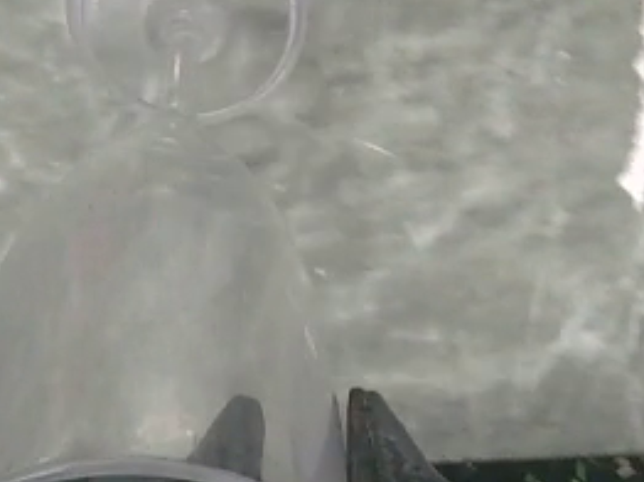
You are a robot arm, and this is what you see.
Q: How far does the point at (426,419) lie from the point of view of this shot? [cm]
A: Looks like 38.6 cm.
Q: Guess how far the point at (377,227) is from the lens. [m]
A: Its depth is about 0.369 m.
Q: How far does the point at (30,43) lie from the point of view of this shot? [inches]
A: 13.6 in.
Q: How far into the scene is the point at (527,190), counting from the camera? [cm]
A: I'd say 37.0 cm.
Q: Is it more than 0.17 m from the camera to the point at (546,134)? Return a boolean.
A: true
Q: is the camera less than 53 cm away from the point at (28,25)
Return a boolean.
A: true
